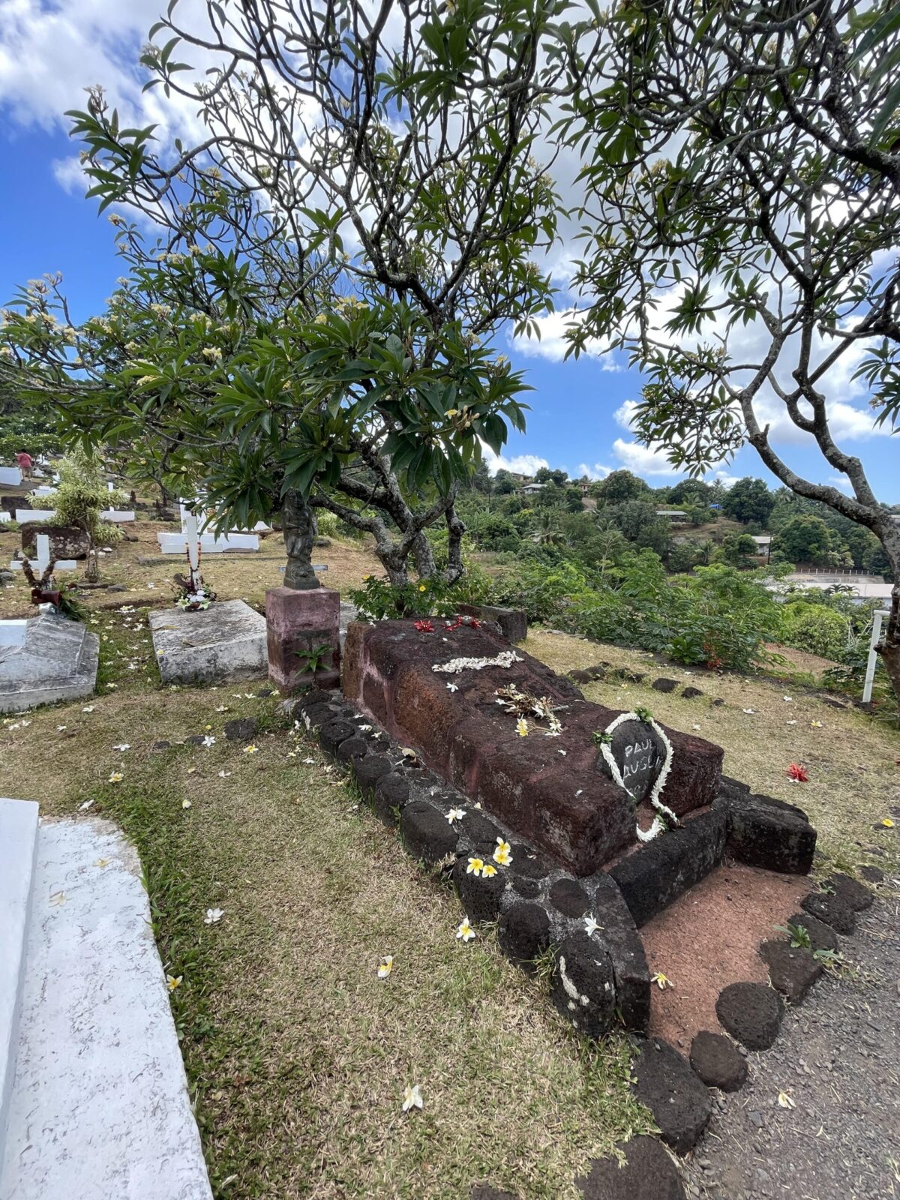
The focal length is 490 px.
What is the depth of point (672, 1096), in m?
1.364
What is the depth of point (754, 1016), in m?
1.622
